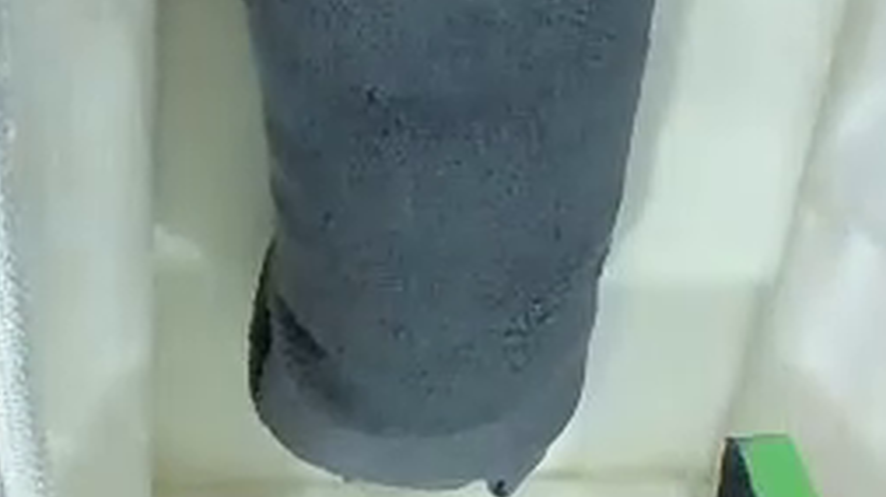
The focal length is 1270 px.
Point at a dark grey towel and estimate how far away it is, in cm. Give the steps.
Location: (439, 33)
Edge pixels: (251, 38), (647, 54)
Size in the image = sqrt((647 - 251)**2 + (54 - 38)**2) = 396 px
True size ~ 7.7 cm
Depth = focal length * true size / size in the image = 1270 * 7.7 / 396 = 24.7 cm
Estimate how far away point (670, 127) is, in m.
0.330
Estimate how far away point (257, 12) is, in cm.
24.6
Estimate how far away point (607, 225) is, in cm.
26.8
